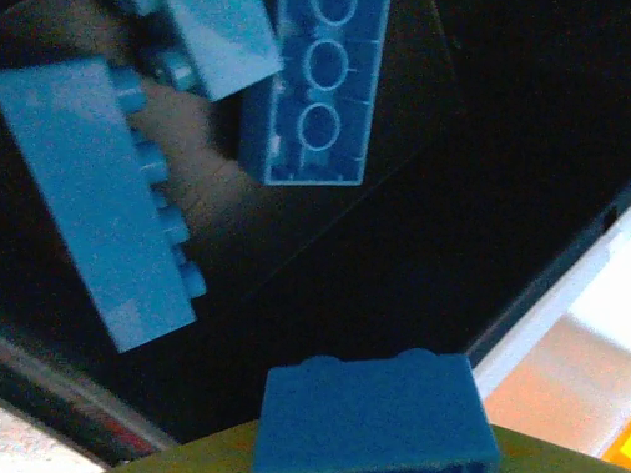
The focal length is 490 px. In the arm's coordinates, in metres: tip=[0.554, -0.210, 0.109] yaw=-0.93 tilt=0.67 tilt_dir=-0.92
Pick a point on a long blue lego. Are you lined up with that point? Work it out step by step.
Long blue lego: at (94, 167)
Going straight down, the gripper lands at: (376, 446)
Offset right in the image: about -0.029 m
Offset up in the image: about 0.049 m
Image right, in the arm's axes = (cos(yaw), sin(yaw)) = (cos(-0.93), sin(-0.93)) = (0.598, -0.802)
Image up, in the arm's axes = (-sin(yaw), cos(yaw)) = (0.802, 0.598)
Move = offset right * image right + offset up * image up = -0.029 * (0.598, -0.802) + 0.049 * (0.802, 0.598) = (0.022, 0.053) m
New position = tip + move = (0.554, -0.210) + (0.022, 0.053) = (0.576, -0.157) m
Distance to move = sqrt(0.022^2 + 0.053^2) = 0.057 m
Lined up (within 0.02 m)? 0.057 >= 0.02, so no
